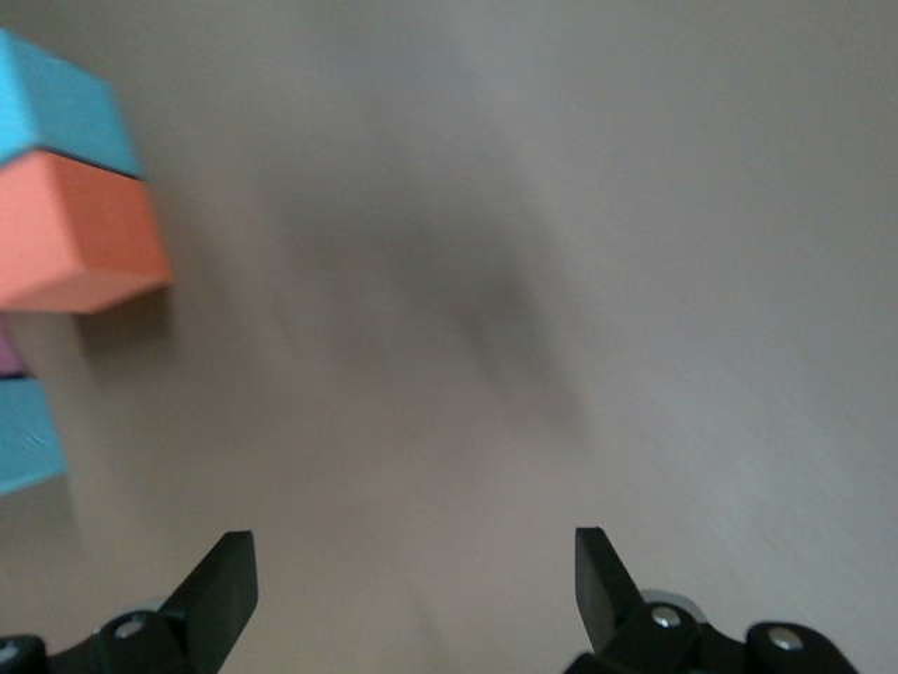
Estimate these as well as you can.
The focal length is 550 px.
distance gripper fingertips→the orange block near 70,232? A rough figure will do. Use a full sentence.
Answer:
The straight-line distance between the gripper tips and the orange block near 70,232 is 0.23 meters.
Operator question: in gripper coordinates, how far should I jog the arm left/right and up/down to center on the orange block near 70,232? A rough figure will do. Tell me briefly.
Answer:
You'd move 0.17 meters left and 0.10 meters up.
